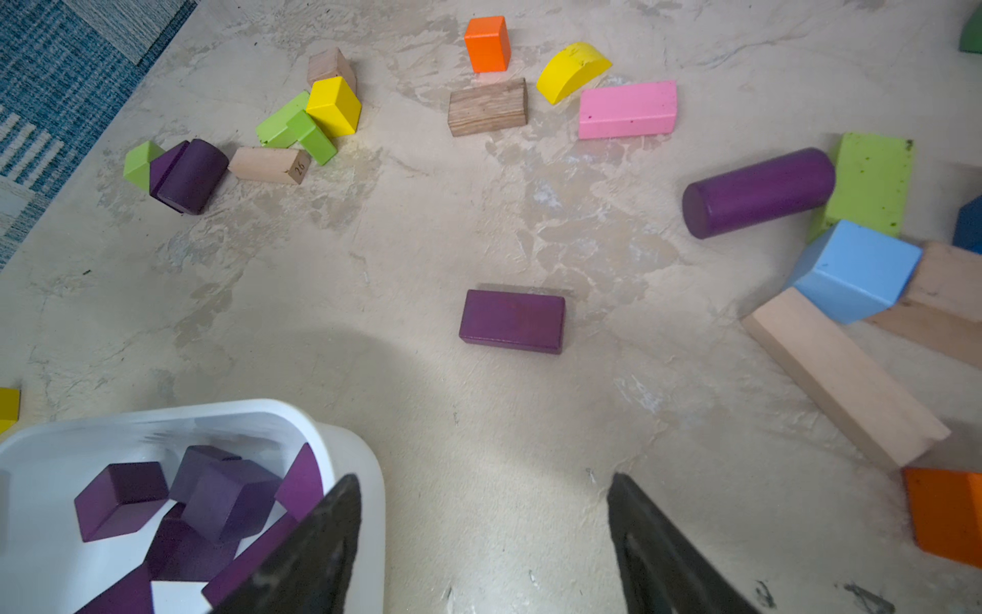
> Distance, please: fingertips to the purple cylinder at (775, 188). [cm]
19.8 cm
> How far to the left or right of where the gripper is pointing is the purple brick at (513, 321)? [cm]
Right: 1.5 cm
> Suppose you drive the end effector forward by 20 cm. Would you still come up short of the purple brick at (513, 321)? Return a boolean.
False
